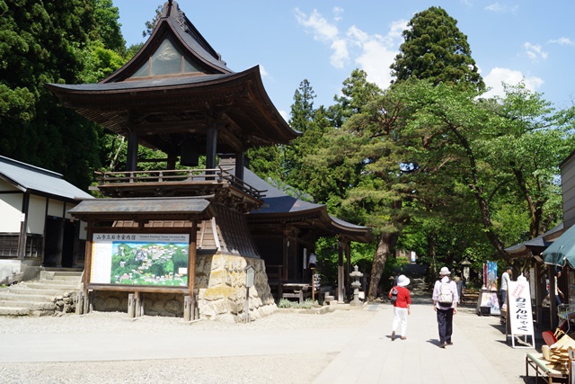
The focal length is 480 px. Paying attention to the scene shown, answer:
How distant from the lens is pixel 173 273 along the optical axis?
1430 centimetres

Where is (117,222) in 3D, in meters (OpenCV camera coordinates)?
(-5.84, 1.05, 16.53)

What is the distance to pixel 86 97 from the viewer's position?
15.6 meters

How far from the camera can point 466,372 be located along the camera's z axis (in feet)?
26.0

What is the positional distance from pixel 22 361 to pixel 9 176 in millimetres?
11267

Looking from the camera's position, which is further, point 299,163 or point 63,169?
point 299,163

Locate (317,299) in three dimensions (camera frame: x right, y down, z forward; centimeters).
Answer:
(145, 518, 2314)

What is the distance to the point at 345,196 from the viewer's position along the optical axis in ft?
107

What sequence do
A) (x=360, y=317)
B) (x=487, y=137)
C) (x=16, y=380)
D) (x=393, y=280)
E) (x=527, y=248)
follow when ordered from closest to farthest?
(x=16, y=380)
(x=527, y=248)
(x=360, y=317)
(x=487, y=137)
(x=393, y=280)

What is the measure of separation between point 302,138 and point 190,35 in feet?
71.9

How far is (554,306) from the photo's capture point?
1312 centimetres

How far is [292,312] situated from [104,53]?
2539cm

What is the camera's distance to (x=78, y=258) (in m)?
21.2

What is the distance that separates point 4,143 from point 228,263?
1456 centimetres

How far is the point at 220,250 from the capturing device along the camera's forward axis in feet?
49.6

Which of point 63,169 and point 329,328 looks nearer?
point 329,328

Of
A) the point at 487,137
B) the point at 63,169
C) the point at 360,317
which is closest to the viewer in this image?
the point at 360,317

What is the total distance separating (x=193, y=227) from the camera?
46.7ft

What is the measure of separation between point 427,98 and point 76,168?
1967cm

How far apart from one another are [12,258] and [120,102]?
7142mm

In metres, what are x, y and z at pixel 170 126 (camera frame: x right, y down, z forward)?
(-4.03, -2.26, 16.58)

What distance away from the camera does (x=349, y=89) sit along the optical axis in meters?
39.4

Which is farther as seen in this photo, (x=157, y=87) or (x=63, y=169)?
(x=63, y=169)
